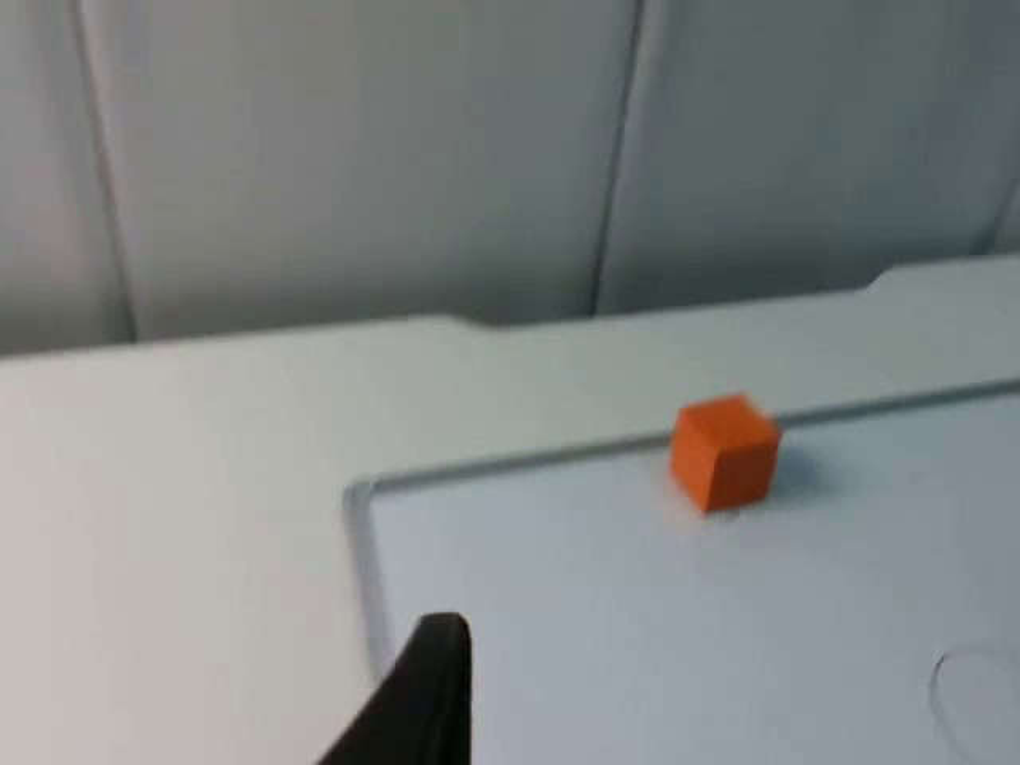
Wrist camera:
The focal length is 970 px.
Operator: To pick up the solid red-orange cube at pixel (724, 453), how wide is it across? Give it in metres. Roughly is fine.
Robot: Roughly 0.07 m.
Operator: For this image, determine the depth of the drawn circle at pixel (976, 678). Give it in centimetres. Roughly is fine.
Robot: Roughly 53 cm.
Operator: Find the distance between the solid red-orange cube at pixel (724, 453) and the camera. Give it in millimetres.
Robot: The solid red-orange cube at pixel (724, 453) sits about 601 mm away.
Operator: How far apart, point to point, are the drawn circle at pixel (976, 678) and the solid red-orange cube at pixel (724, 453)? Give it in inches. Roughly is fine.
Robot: About 7 in.
